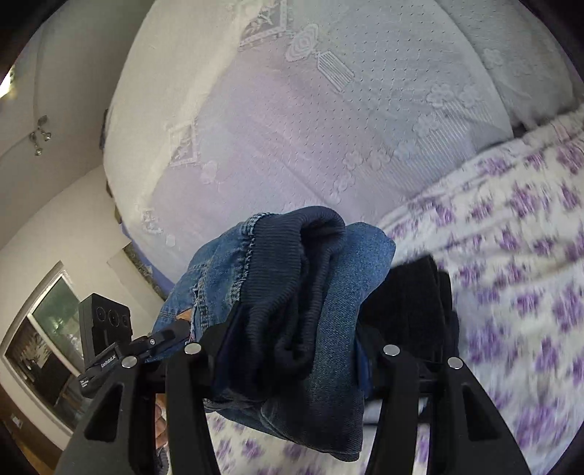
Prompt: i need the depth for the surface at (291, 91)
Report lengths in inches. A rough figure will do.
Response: Around 15 inches.

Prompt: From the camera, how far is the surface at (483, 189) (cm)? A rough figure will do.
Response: About 27 centimeters.

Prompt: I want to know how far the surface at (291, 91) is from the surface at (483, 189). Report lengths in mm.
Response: ~414 millimeters

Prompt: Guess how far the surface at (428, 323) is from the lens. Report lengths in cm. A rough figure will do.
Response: I'd say 18 centimeters.

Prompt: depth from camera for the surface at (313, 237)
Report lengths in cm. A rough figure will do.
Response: About 12 centimeters.

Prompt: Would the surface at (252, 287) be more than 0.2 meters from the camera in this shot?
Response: no

